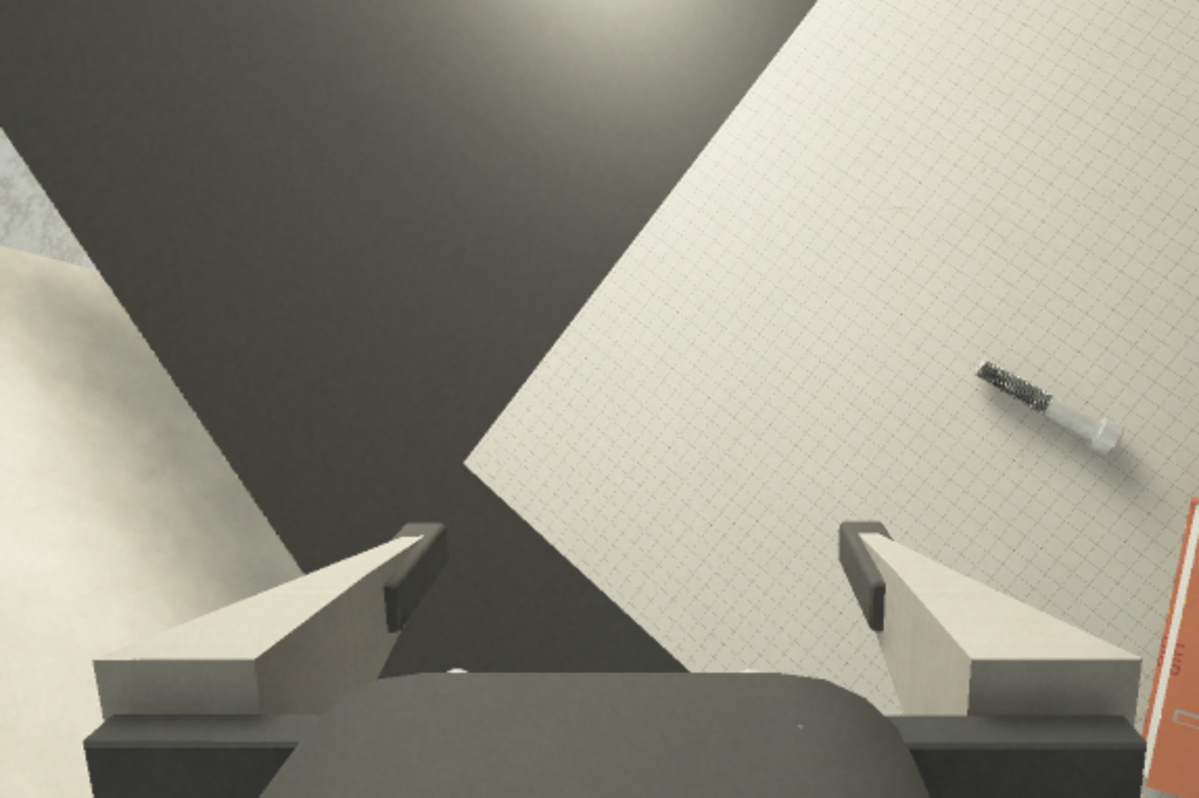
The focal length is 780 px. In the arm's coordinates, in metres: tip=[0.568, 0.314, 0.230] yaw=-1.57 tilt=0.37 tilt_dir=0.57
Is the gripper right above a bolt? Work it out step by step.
Bolt: at (1055, 408)
Spot straight below the gripper: (761, 498)
Error right in the picture ≈ 0.132 m
Error up in the picture ≈ 0.039 m
Picture right, in the arm's axes = (cos(yaw), sin(yaw)) = (cos(-1.57), sin(-1.57)) = (0.001, -1.000)
Picture up, in the arm's axes = (-sin(yaw), cos(yaw)) = (1.000, 0.001)
Move = error right × picture right + error up × picture up = 0.132 × (0.001, -1.000) + 0.039 × (1.000, 0.001) = (0.039, -0.132) m
Goal = tip + move = (0.568, 0.314) + (0.039, -0.132) = (0.607, 0.182) m
Length of the move = √(0.039² + (-0.132)²) = 0.138 m
Lined up (within 0.02 m)? 0.138 ≥ 0.02, so no
